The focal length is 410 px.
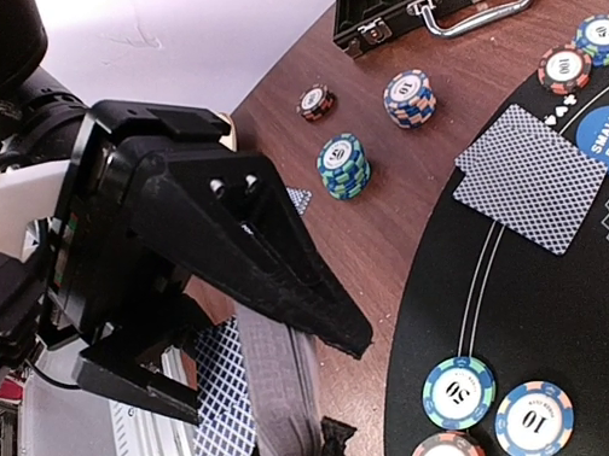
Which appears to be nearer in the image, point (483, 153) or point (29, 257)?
point (29, 257)

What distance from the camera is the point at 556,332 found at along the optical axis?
18.1 cm

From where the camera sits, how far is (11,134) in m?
0.130

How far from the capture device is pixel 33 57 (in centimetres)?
12.4

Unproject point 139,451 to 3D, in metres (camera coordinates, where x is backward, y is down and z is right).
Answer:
(-0.358, 0.232, -0.170)

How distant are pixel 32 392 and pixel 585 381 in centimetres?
89.4

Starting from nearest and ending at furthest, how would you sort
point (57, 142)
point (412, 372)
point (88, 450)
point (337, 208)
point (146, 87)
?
point (57, 142) → point (412, 372) → point (337, 208) → point (88, 450) → point (146, 87)

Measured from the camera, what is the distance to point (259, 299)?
10.5 cm

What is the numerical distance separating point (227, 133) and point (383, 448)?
7.65 inches

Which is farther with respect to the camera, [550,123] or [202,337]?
[550,123]

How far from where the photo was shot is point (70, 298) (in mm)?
118

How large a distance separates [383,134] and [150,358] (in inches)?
10.11

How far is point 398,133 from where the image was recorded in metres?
0.320

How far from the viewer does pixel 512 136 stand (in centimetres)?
24.1

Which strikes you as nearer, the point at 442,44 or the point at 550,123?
the point at 550,123

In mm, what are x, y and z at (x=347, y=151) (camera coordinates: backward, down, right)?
(-314, -59, 33)

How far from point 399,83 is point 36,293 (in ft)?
0.988

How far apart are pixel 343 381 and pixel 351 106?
0.807ft

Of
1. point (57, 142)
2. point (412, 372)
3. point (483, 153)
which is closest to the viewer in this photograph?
point (57, 142)

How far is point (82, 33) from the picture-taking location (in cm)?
45.0

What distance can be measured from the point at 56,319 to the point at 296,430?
0.340ft

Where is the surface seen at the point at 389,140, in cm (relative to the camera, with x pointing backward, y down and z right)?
(-32.4, -7.1, 6.9)

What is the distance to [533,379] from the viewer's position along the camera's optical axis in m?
0.179
